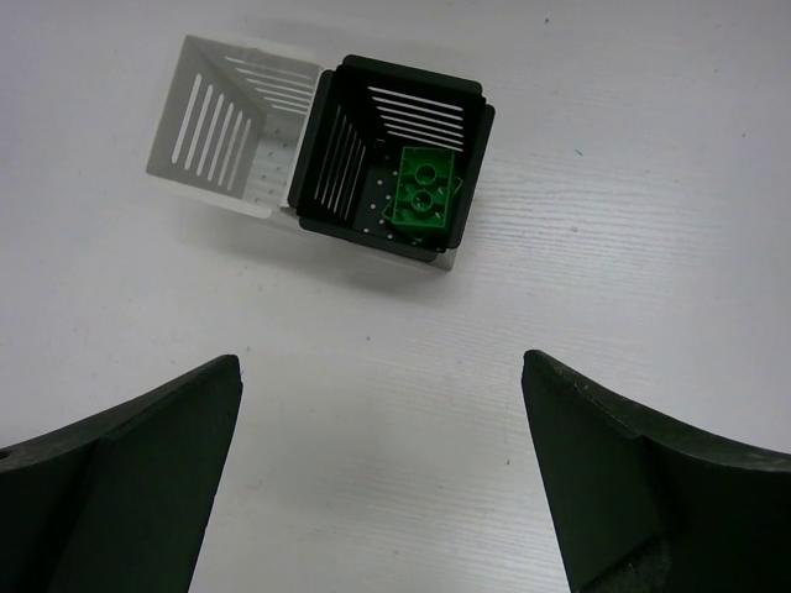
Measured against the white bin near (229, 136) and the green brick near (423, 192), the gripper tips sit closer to the green brick.
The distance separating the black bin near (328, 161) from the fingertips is 147 millimetres.
